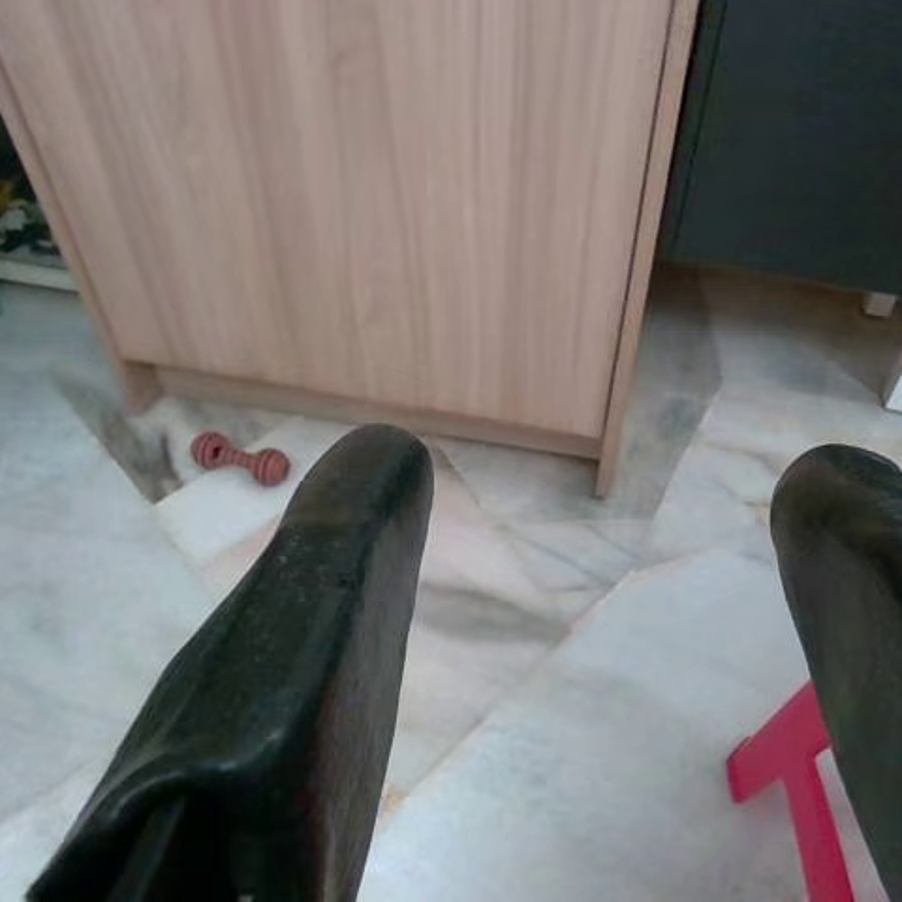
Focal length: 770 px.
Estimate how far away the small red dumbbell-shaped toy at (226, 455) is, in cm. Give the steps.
Physical size ≈ 11.1 cm
Edges: (192, 445), (288, 473)
Size in the image = √((288 - 192)² + (473 - 445)²) = 100 px
Distance = focal length × physical size / size in the image = 770 × 11.1 / 100 = 85.5 cm
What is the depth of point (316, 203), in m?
0.664
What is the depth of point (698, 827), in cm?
60.3
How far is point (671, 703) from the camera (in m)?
0.681
